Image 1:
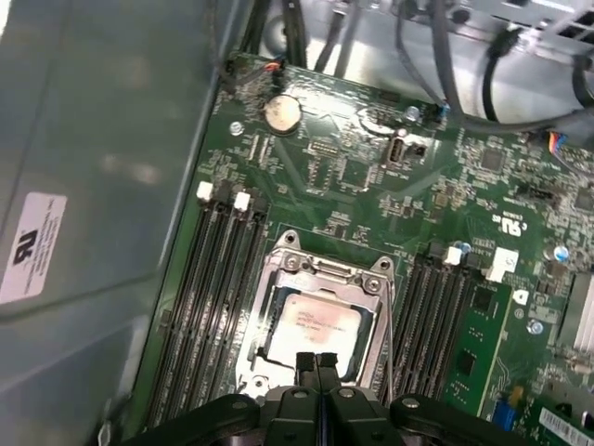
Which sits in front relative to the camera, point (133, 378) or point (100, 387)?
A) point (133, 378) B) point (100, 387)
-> B
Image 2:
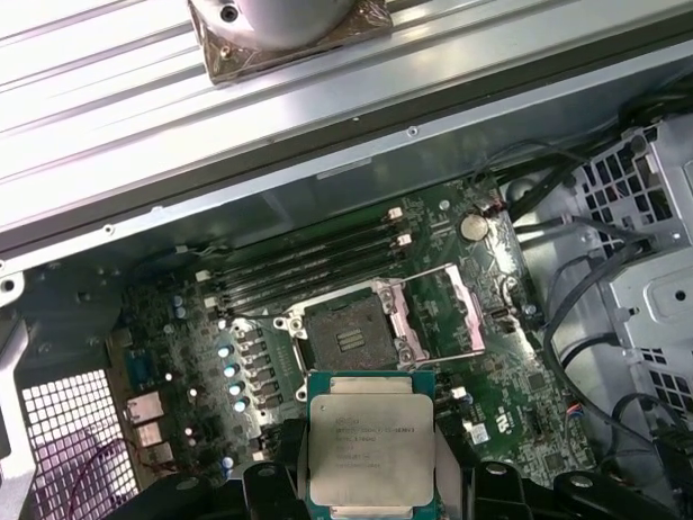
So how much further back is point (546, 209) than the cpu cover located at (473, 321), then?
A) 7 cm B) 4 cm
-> A
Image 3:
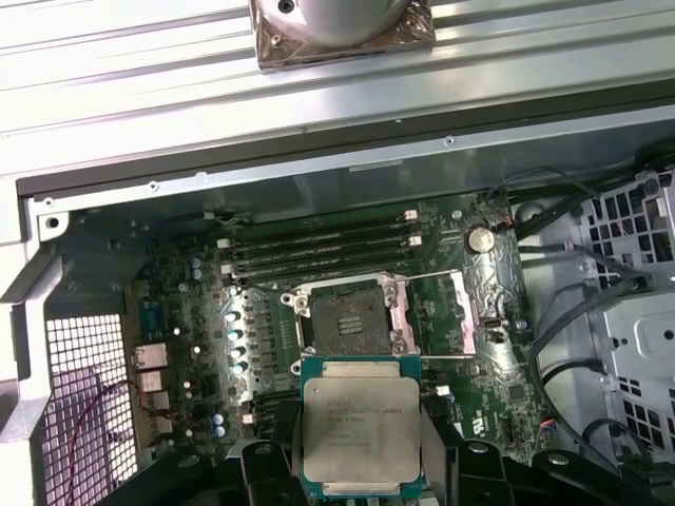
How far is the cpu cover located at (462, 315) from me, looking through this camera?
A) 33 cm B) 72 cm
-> A
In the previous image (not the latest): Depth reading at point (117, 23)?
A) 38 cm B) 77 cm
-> A
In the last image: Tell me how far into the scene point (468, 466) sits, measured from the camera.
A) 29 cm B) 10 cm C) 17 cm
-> B
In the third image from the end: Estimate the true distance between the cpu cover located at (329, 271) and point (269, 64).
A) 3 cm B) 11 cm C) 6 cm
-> B
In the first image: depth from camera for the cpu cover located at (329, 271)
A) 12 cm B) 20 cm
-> B
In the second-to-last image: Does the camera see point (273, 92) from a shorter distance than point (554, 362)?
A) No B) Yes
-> A
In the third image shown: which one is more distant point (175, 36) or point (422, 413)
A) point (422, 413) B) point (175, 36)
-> B
